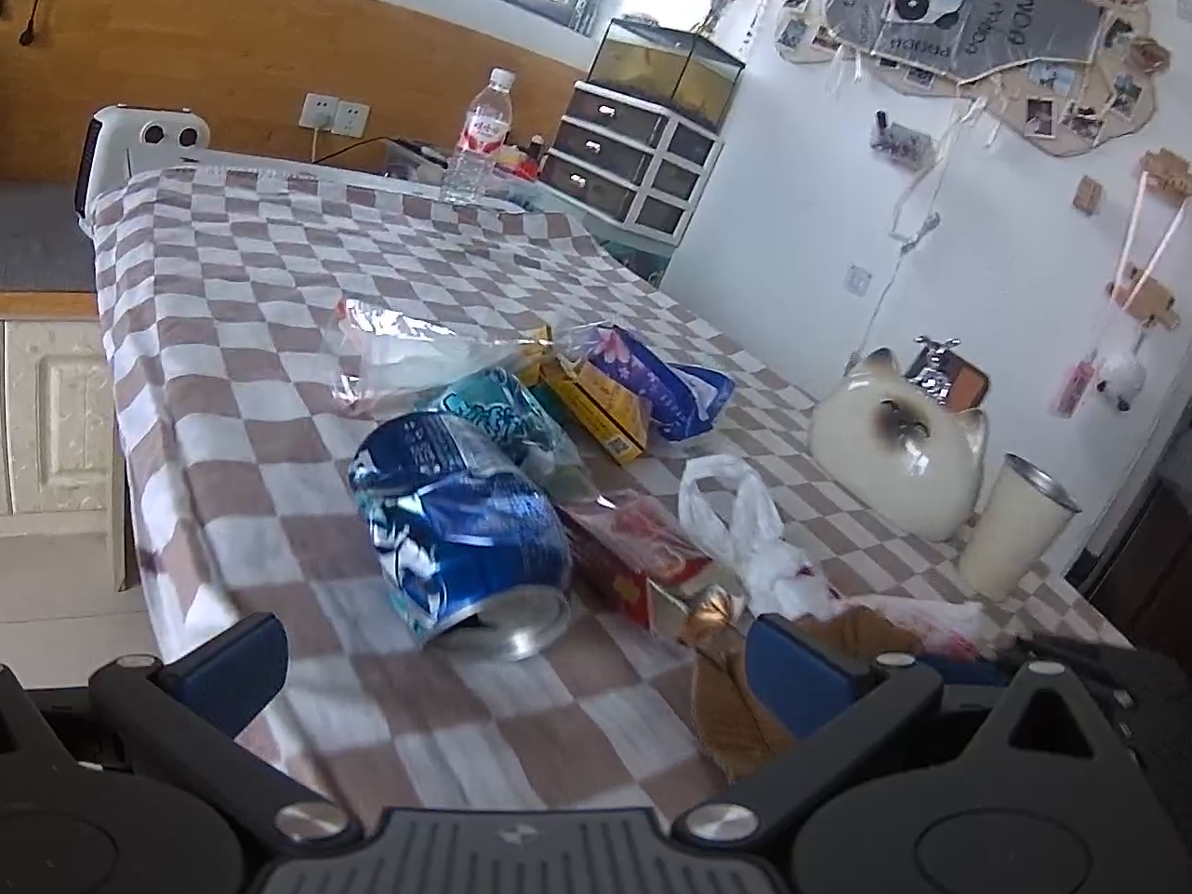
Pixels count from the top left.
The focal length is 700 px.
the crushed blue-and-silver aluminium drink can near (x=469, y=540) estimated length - 11cm
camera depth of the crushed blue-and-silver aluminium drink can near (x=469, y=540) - 22cm
